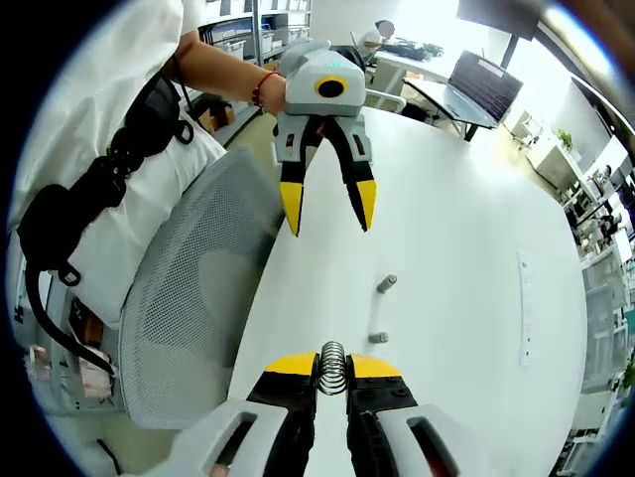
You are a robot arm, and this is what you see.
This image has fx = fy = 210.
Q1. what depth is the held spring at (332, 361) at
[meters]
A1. About 0.102 m.

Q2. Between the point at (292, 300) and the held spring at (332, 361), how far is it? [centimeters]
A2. About 22.3 cm.

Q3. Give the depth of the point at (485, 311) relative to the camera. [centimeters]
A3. About 31.9 cm.

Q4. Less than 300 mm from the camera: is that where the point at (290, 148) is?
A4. Yes.

